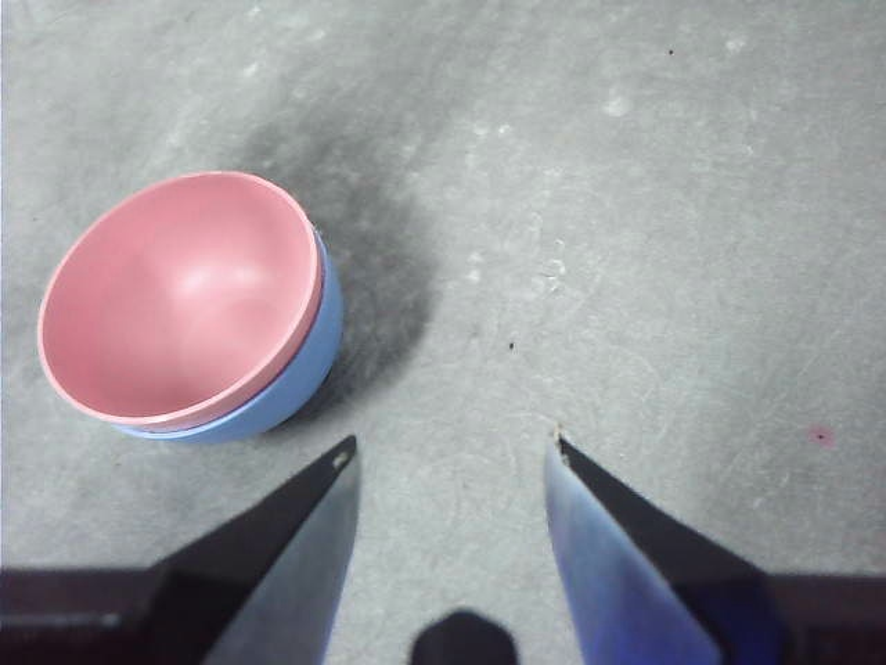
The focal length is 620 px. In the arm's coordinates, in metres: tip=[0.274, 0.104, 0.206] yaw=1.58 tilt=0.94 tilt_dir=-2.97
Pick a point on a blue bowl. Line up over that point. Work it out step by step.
Blue bowl: at (284, 395)
Where the gripper would land: (541, 597)
Error right in the image: about -0.112 m
Error up in the image: about 0.085 m
Image right, in the arm's axes = (cos(yaw), sin(yaw)) = (cos(1.58), sin(1.58)) = (-0.009, 1.000)
Image up, in the arm's axes = (-sin(yaw), cos(yaw)) = (-1.000, -0.009)
Move = error right * image right + error up * image up = -0.112 * (-0.009, 1.000) + 0.085 * (-1.000, -0.009) = (-0.084, -0.113) m
Target = tip + move = (0.274, 0.104) + (-0.084, -0.113) = (0.190, -0.009) m
Distance to move = sqrt((-0.084)^2 + (-0.113)^2) = 0.141 m
Lined up already (within 0.02 m)? 0.141 >= 0.02, so no
